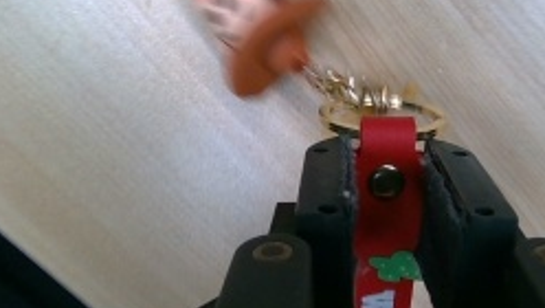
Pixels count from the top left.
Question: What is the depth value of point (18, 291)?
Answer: Point (18, 291) sits about 23.4 cm away.

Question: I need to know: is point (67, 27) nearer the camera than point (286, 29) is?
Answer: no

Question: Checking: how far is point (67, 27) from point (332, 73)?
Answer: It's about 9.6 cm.

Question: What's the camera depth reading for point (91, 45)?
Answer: About 18.4 cm.

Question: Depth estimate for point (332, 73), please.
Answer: It's about 17.3 cm away.

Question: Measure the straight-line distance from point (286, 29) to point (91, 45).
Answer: The distance is about 7.5 cm.

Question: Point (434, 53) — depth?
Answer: Estimated at 16.6 cm.

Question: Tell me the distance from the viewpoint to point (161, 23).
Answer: Point (161, 23) sits about 17.8 cm away.

